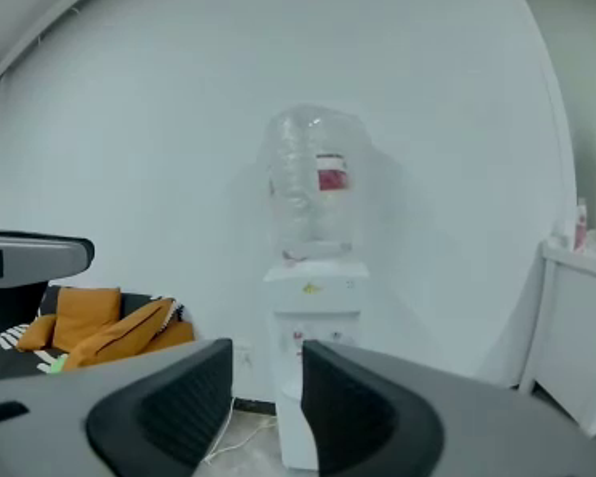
What depth would a depth sensor at the camera report for the spot at pixel x=361, y=407 in centimeters? Roughly is fine.
7
Estimate the depth separation of the spot at pixel x=108, y=263 relative to the dispenser seen at x=313, y=317. Report lengths in centimeters. Roughly is fine.
41
Please tell me whether the spot at pixel x=74, y=287 or the spot at pixel x=245, y=111 is farther from the camera.
spot at pixel x=74, y=287
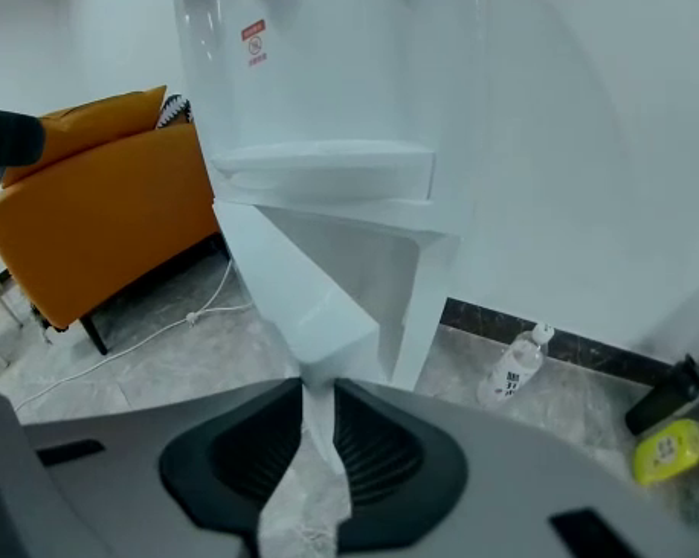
What depth would a depth sensor at the camera report for the spot at pixel x=397, y=159 in centimeters? Roughly is fine.
14
Estimate the depth separation of the spot at pixel x=258, y=377 relative to the spot at pixel x=388, y=70. Report lengths in centimeters. Roughly is fine.
35
Please tell me whether the spot at pixel x=243, y=104 or the spot at pixel x=513, y=241 is farther from the camera.
spot at pixel x=513, y=241
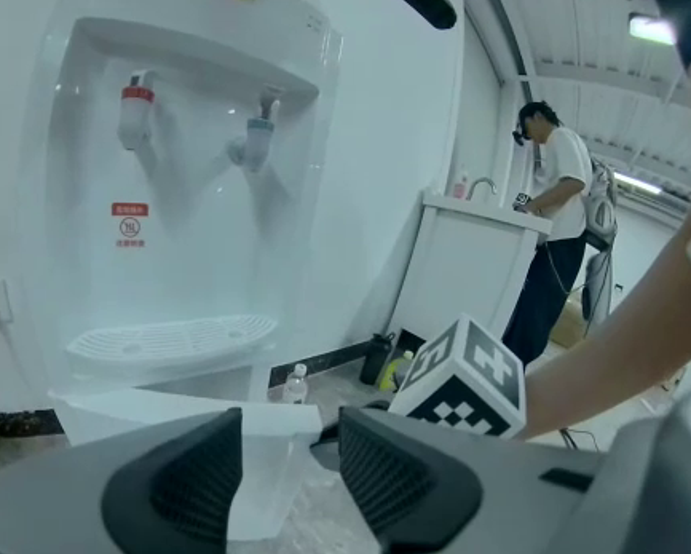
What depth would a depth sensor at the camera report for the spot at pixel x=476, y=117 in centimeters? Roughly is fine.
172
Estimate the depth separation of the spot at pixel x=256, y=334 relative to the spot at pixel x=174, y=240. Report lengths in centimeters. Roughly is fine.
6
Please tell me whether the spot at pixel x=367, y=286 or the spot at pixel x=200, y=157 is farther from the camera.
spot at pixel x=367, y=286
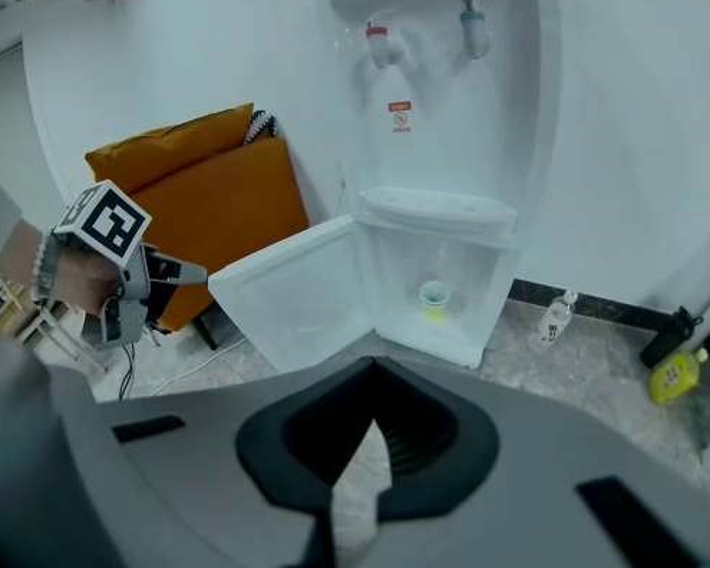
What depth would a depth sensor at the camera report for the small cup seen at x=436, y=300 in centimeters? Roughly is fine.
53
Estimate the depth separation of the spot at pixel x=449, y=274 relative to the spot at pixel x=511, y=165. Report lengths in centimeters. Roughly is fine.
29
Please tell me whether the spot at pixel x=482, y=135 or the spot at pixel x=234, y=257 is farther from the camera.
spot at pixel x=234, y=257
